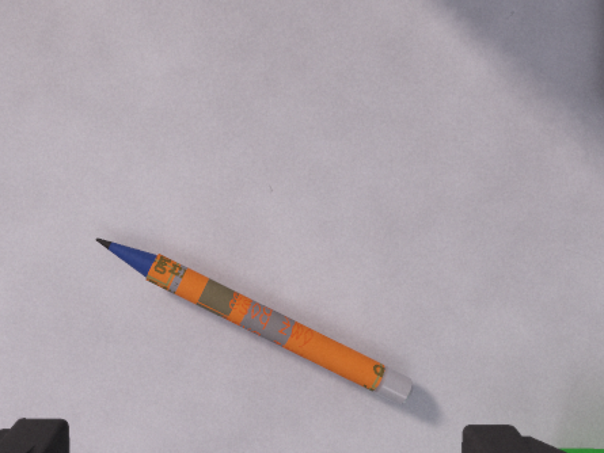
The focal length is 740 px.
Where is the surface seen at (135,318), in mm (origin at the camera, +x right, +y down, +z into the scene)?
(-45, 25, 196)

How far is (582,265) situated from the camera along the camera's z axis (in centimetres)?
20.1

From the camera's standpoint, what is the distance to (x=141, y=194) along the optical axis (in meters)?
0.19

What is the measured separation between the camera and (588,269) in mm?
201

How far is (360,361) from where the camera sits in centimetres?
19.4

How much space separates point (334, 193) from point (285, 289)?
0.03 m

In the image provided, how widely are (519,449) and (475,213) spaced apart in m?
0.10

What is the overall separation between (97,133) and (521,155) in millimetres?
111

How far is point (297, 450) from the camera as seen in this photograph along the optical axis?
0.20m

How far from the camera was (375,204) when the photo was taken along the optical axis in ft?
0.64

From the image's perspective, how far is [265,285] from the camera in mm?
197

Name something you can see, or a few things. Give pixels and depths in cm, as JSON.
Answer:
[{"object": "pen", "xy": [265, 322], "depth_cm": 19.0}]

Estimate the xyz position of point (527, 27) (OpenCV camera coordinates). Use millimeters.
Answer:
(57, -50, 192)

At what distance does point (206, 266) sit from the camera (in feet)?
0.64
